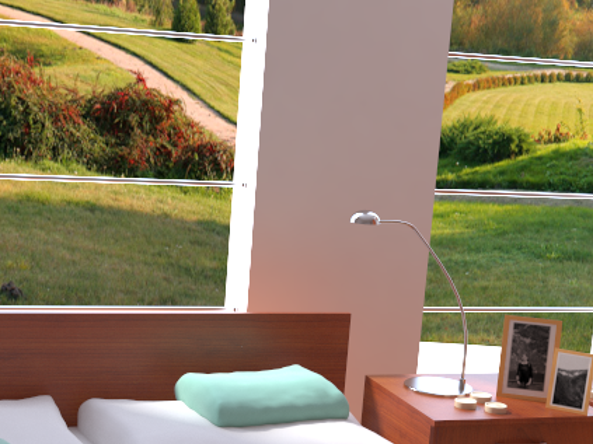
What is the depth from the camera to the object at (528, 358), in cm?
290.0
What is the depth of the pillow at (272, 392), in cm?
279.3
